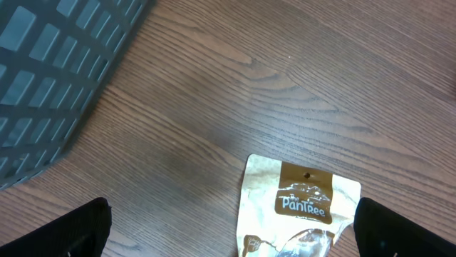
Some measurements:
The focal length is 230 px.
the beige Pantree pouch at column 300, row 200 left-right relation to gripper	Right
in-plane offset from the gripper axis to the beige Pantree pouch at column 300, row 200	8.8 cm right, 13.0 cm down
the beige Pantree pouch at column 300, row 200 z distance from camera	28.2 cm
